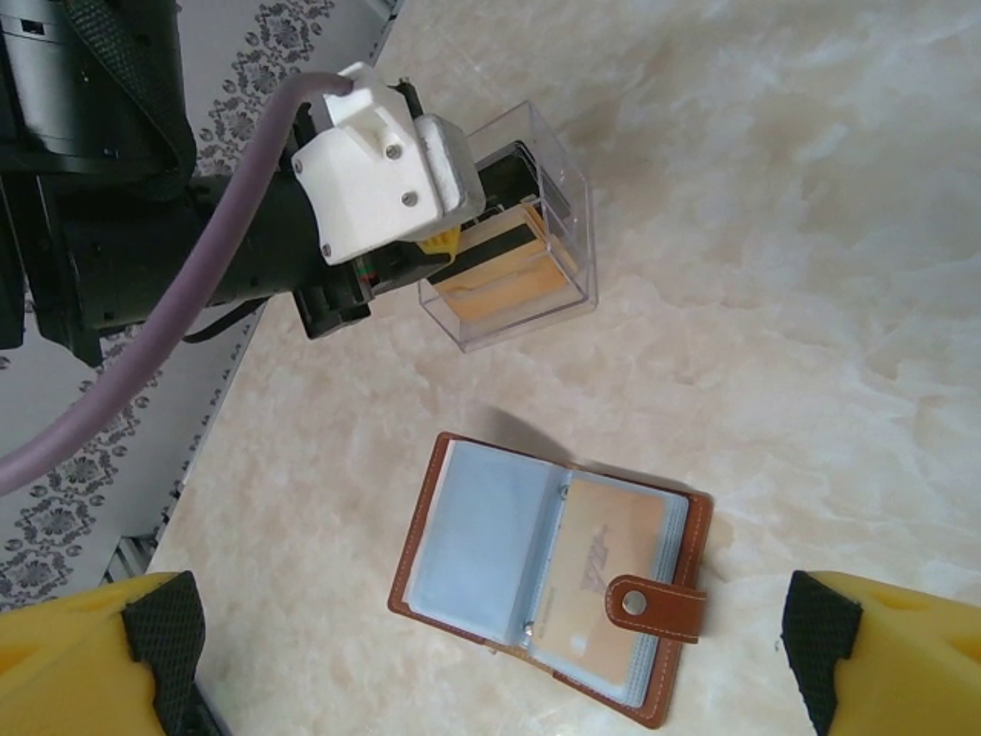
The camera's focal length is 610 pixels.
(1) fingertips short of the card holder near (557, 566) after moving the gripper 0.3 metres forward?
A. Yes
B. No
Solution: B
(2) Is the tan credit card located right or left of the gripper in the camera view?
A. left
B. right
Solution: B
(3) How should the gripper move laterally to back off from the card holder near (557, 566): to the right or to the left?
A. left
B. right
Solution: A
